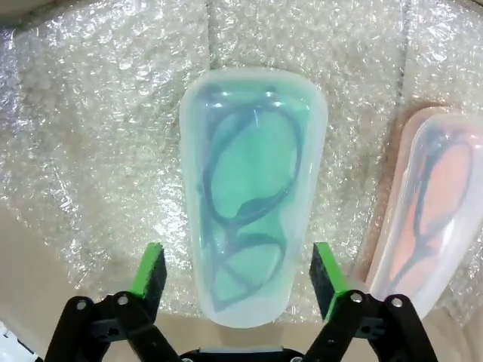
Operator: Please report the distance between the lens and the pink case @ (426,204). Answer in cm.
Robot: 12.3 centimetres.
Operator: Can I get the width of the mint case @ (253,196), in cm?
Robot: 7.2 centimetres.
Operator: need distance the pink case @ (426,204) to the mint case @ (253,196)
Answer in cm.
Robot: 9.5 centimetres.
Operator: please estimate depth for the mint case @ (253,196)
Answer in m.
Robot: 0.140 metres.
